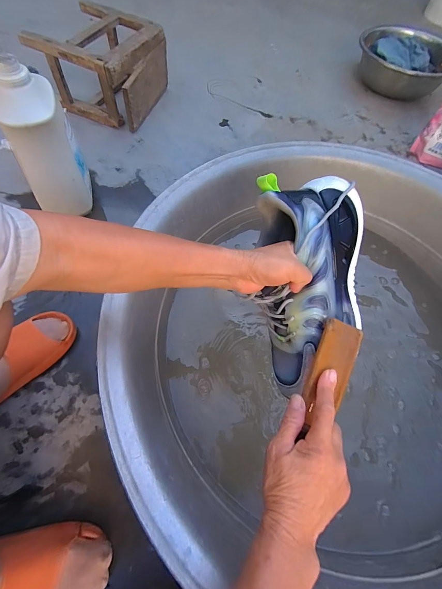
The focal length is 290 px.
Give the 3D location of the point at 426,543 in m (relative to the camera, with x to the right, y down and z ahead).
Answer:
(0.286, 0.342, 0.430)

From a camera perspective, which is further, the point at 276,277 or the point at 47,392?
the point at 47,392

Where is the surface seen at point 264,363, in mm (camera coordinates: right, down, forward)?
(77, 117, 517)

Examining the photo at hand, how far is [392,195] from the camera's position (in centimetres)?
61.1

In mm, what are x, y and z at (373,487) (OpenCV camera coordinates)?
(228, 283, 455)

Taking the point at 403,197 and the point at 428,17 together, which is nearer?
the point at 403,197

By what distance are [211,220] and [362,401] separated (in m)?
0.427

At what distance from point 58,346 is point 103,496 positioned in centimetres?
26.3

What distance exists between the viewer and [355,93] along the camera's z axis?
41.38 inches

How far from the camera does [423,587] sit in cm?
37.2

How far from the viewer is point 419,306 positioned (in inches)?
23.45

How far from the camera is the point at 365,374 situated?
1.715 feet

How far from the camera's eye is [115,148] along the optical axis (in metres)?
0.824

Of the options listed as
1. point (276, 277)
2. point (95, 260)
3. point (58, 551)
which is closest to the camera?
point (95, 260)

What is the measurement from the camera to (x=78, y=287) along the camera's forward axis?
0.288 m

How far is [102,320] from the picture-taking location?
0.382m

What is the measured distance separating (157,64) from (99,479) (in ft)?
3.475

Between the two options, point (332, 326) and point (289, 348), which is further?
point (289, 348)

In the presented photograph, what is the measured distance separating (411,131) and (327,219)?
1.004 m

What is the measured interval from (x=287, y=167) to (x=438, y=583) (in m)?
0.655

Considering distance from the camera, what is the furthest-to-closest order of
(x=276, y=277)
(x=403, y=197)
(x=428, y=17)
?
(x=428, y=17), (x=403, y=197), (x=276, y=277)

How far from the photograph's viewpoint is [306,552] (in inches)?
10.34

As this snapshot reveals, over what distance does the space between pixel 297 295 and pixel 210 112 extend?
87.9 cm
